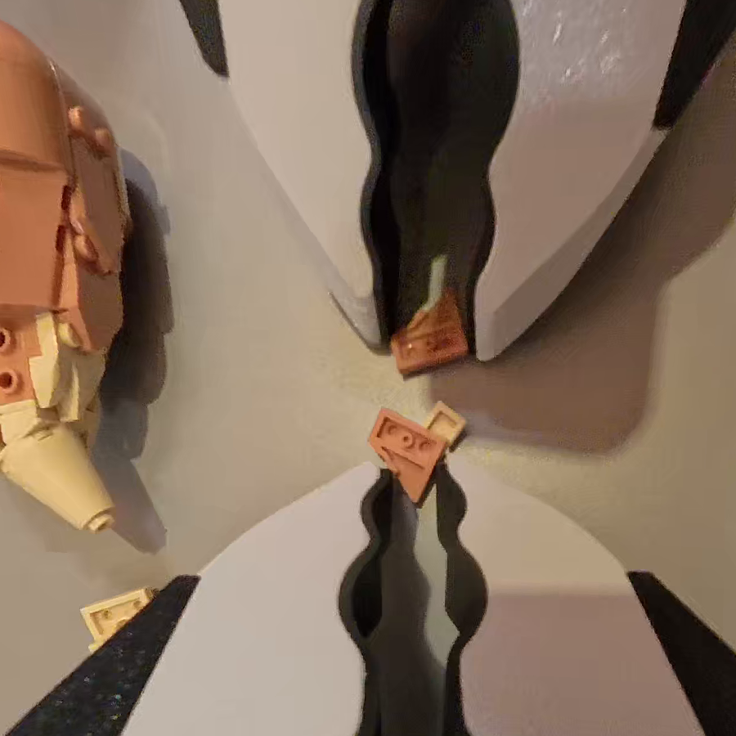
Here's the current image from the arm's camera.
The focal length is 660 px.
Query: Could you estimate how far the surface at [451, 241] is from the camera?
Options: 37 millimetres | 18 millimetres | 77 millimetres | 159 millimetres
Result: 159 millimetres
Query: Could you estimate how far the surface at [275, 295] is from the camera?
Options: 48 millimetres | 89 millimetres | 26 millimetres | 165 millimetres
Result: 165 millimetres
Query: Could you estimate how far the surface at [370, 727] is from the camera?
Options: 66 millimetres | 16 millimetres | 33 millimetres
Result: 66 millimetres
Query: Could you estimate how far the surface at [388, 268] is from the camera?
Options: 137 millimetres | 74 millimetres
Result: 137 millimetres
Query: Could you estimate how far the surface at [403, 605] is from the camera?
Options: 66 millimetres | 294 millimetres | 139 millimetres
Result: 139 millimetres
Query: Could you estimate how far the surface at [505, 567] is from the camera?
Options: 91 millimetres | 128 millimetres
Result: 91 millimetres
